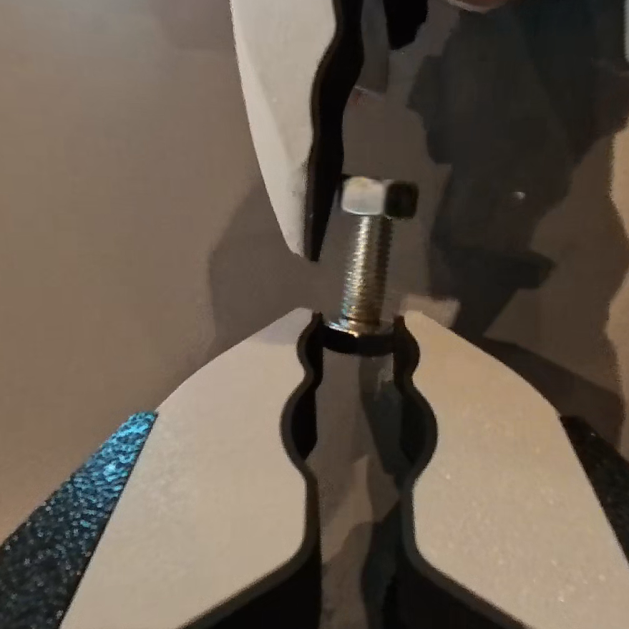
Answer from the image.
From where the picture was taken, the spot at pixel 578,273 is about 15.9 centimetres away.
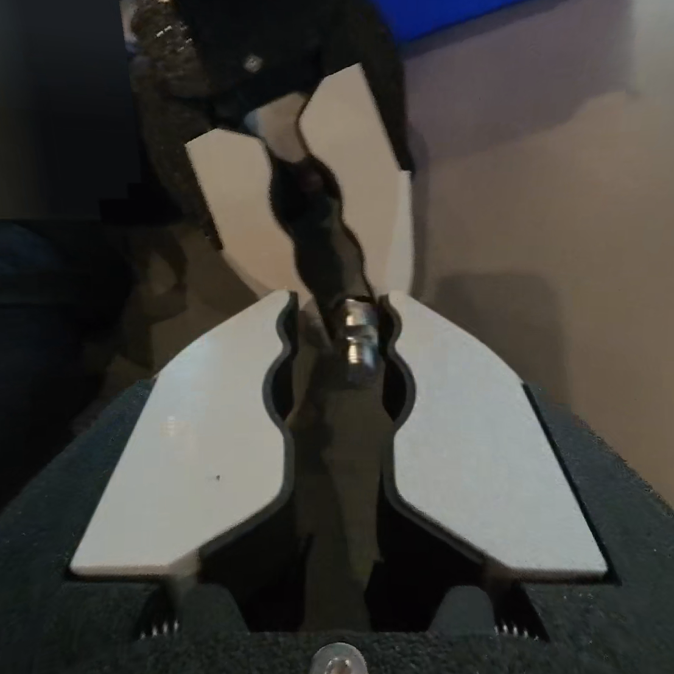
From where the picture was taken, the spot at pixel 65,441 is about 19.2 centimetres away.
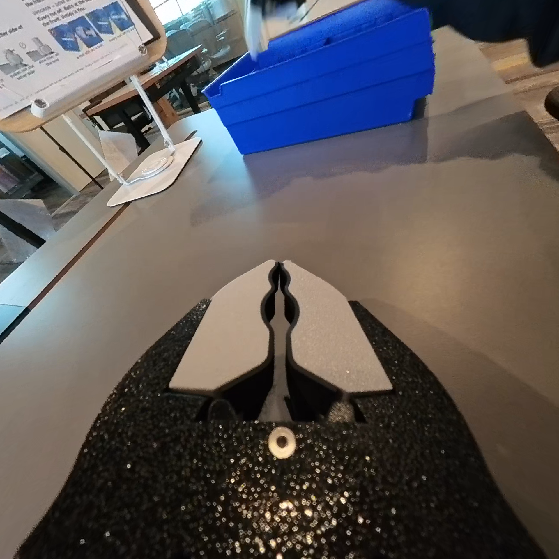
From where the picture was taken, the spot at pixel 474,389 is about 12.4 centimetres away.
